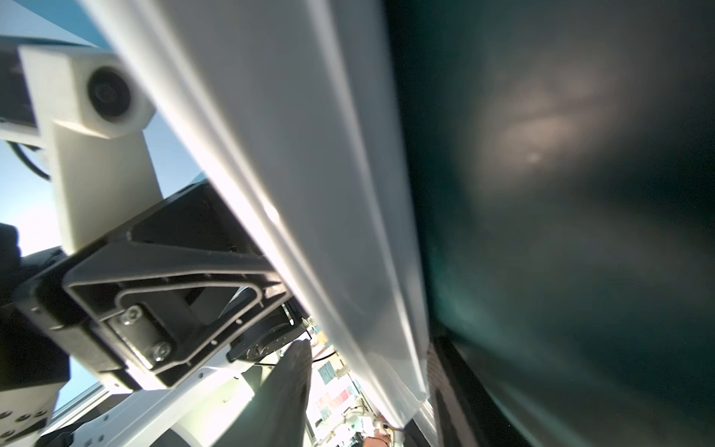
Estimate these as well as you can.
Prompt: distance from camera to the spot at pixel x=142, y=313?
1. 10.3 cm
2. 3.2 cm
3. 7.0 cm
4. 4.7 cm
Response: 1

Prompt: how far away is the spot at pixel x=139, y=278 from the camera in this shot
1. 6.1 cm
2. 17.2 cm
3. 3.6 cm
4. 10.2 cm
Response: 4

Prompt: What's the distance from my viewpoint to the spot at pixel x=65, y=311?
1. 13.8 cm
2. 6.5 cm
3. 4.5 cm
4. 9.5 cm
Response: 4

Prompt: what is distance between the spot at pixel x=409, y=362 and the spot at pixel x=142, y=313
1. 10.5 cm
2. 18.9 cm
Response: 1

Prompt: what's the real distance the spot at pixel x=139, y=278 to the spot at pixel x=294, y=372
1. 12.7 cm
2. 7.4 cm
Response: 2

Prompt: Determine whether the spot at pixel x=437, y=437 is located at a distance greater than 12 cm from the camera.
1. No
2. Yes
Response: 1

